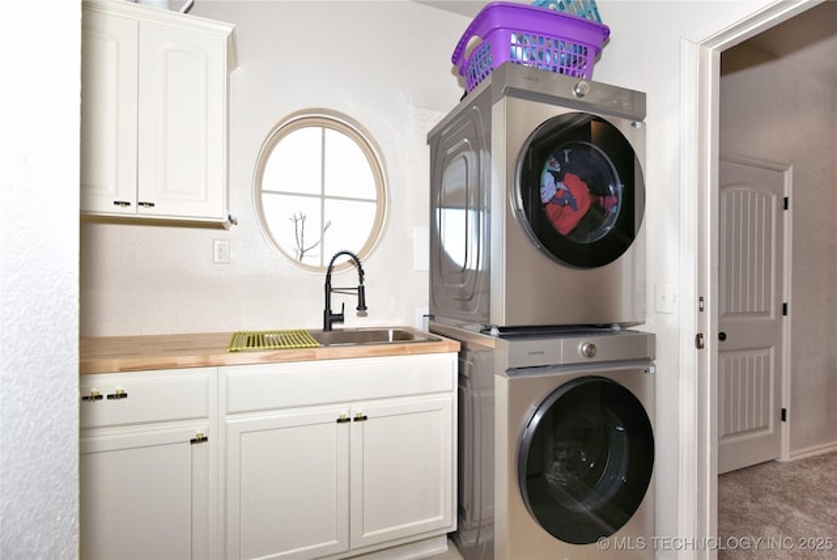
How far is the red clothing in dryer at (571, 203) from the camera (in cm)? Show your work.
Edge pixels: (583, 181), (553, 227)
True span ≈ 21.8 cm
Apparent span = sqrt((583 - 553)^2 + (227 - 181)^2) = 55 px
Focal length ≈ 420 px
Depth = focal length * true span / apparent span = 420 * 21.8 / 55 = 166.5 cm
